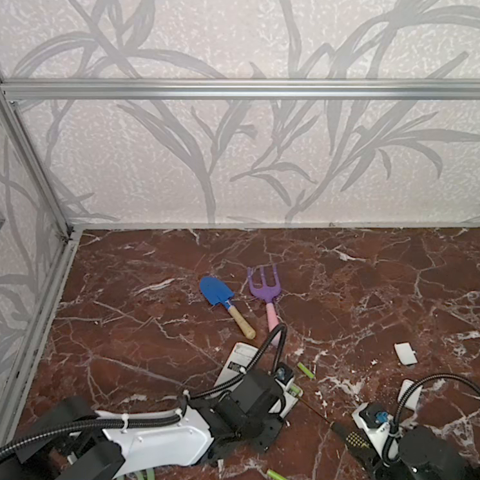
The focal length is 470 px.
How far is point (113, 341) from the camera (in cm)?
103.2
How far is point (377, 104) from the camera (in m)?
1.030
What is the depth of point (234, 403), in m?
0.709
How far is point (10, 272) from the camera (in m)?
1.053
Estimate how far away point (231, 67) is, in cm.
96.2
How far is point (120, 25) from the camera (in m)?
0.894
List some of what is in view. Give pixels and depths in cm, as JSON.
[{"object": "blue toy shovel", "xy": [214, 290], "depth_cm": 114.0}]
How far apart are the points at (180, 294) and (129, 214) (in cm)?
31.0
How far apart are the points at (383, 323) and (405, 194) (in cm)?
36.8
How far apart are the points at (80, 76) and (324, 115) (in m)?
0.517
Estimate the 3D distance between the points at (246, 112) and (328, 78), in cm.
19.0
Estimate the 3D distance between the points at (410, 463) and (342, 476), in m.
0.258
